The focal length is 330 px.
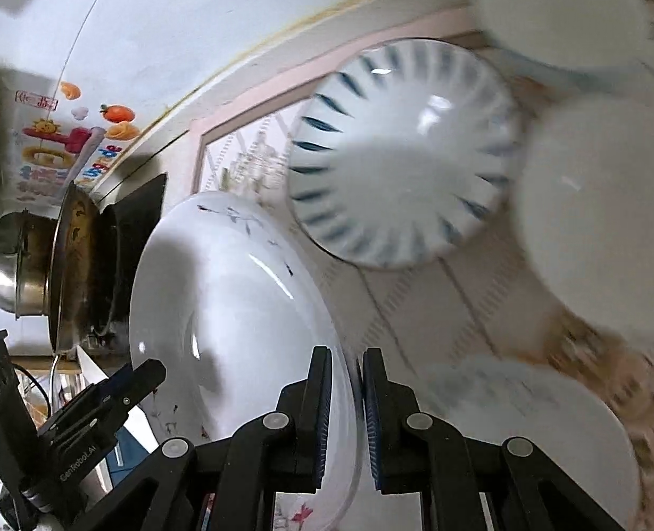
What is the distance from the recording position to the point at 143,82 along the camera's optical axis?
1.067 ft

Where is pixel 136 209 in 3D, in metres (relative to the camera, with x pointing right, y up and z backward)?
(-0.351, 0.103, -0.527)

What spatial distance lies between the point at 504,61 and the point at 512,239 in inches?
5.52

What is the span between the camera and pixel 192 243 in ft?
0.57

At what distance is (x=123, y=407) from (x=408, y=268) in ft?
0.74

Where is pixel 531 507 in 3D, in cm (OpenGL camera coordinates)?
(3.8, -4.6, -4.0)

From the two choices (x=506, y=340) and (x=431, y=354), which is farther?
(x=431, y=354)

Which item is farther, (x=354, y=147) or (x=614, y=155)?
(x=354, y=147)

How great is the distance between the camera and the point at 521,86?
18.0cm

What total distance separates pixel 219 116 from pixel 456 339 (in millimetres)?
389

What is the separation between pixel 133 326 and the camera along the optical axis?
189 millimetres

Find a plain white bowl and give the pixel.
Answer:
[629, 225]

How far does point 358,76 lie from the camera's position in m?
0.24

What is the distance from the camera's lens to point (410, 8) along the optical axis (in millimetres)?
216

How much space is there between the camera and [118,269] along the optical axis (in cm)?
43.3

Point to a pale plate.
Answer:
[534, 423]

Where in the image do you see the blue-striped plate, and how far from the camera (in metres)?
(400,151), 0.234 metres

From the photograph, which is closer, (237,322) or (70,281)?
(237,322)

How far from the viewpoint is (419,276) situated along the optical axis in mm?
218

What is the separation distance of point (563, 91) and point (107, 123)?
0.58 metres
